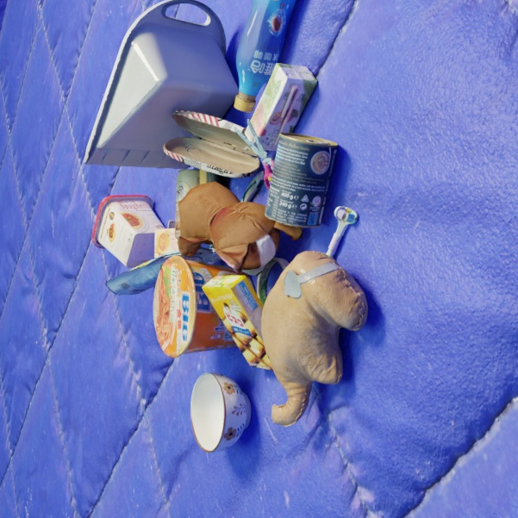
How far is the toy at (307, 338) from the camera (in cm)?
98.0
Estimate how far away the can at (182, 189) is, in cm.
131.8
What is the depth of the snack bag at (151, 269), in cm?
128.0
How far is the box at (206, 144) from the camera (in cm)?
119.3
